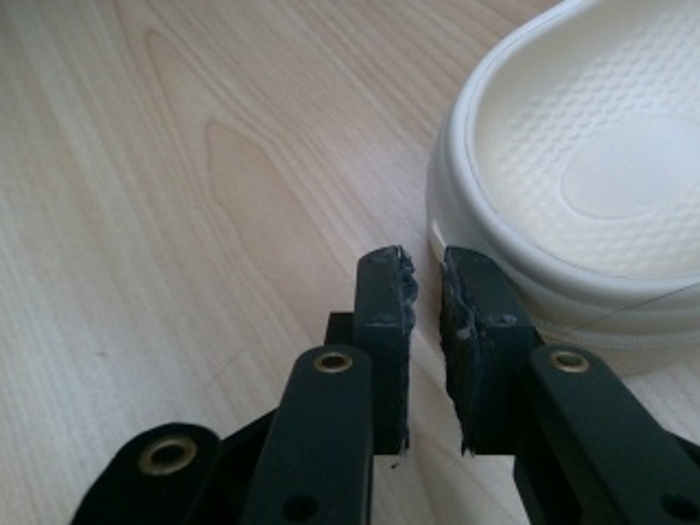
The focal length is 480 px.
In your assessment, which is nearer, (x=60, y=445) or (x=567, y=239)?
(x=567, y=239)

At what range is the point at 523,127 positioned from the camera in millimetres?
115

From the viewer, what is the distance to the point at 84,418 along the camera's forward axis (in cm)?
13.9

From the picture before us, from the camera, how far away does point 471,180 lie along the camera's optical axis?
9.5cm

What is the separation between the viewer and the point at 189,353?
0.142 meters

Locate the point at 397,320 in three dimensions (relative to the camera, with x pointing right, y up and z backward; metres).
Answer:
(0.008, -0.009, -0.077)

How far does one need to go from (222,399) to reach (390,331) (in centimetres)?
7.7

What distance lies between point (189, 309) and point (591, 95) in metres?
0.130

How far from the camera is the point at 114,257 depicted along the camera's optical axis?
159mm

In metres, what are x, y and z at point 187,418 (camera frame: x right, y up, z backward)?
(-0.045, -0.043, -0.134)

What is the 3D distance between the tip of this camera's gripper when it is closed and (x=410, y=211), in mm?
45

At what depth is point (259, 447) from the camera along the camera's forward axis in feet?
0.220

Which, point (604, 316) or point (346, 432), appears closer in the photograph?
point (346, 432)

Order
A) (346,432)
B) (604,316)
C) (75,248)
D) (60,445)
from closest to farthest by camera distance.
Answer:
(346,432) < (604,316) < (60,445) < (75,248)

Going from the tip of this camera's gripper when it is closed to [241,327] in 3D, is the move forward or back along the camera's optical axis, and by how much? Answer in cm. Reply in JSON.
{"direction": "forward", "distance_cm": 3.1}

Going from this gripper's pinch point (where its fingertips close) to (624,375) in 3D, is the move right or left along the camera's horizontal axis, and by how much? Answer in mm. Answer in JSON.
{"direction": "right", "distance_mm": 45}

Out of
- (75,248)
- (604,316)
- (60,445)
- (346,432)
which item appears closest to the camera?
(346,432)

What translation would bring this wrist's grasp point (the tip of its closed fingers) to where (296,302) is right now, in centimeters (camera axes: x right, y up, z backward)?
(-3.3, -0.6, -3.2)

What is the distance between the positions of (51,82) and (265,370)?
15.1cm

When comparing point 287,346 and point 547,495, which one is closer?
point 547,495

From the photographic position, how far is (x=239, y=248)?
0.502 ft

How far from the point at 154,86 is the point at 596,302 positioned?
174 millimetres

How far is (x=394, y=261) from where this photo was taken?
9.8 cm

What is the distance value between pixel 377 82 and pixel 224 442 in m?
0.143

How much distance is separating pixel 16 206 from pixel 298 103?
0.104 metres

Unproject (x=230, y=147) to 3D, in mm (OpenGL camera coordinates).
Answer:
(-41, 40, -170)

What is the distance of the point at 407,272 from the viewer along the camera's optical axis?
98 mm
